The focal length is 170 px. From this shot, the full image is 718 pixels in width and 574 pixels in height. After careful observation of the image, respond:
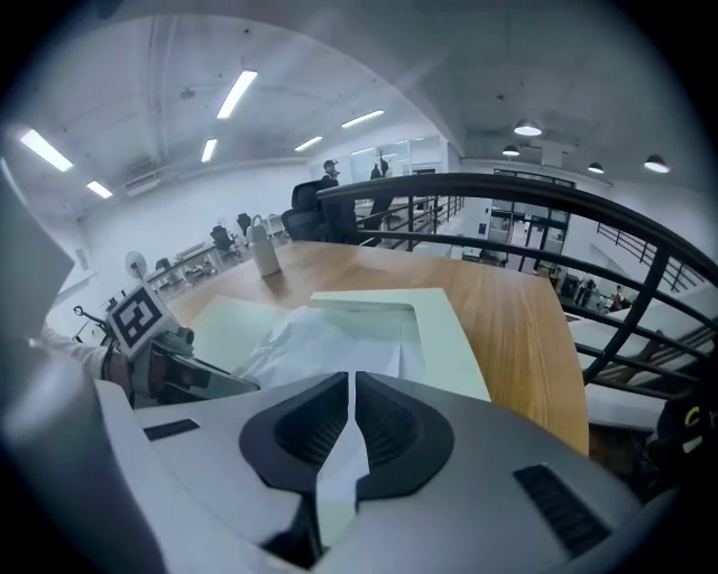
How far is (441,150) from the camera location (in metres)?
3.257

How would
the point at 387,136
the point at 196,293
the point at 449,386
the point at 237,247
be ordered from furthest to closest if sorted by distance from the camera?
1. the point at 237,247
2. the point at 387,136
3. the point at 196,293
4. the point at 449,386

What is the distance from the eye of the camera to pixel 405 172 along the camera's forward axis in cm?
391.9

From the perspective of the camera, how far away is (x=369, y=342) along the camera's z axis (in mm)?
260

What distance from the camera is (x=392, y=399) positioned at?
6.7cm

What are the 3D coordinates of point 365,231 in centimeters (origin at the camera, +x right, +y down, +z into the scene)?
(4.7, -28.5, 82.1)

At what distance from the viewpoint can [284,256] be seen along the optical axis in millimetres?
743

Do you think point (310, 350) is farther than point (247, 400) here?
Yes

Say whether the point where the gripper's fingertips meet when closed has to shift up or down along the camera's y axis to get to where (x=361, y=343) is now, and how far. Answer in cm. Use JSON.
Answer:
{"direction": "down", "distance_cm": 3.4}

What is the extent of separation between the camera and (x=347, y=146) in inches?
161.00

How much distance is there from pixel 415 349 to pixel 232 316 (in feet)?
1.402

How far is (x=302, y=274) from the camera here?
21.32 inches

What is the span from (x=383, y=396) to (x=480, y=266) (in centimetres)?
52.1

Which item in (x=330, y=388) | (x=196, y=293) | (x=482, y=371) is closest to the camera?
(x=330, y=388)

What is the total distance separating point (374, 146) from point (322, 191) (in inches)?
179.71

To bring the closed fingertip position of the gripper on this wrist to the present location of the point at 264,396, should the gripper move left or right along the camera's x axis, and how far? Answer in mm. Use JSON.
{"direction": "left", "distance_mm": 36}

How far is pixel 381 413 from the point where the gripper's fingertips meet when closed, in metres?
0.041

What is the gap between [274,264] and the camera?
585 mm

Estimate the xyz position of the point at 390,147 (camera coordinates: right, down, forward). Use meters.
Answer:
(0.935, -3.744, 3.696)

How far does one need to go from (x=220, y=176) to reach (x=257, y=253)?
536.4 cm

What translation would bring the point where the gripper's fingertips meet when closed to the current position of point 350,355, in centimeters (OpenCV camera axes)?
(-0.1, 4.7, 13.7)

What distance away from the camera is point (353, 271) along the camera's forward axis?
504 mm

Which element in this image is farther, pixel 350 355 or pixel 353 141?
pixel 353 141

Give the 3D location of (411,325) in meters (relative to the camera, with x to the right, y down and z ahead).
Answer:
(0.091, 0.061, 0.268)

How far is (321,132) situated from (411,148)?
2.628m

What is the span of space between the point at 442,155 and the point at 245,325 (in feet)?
16.733
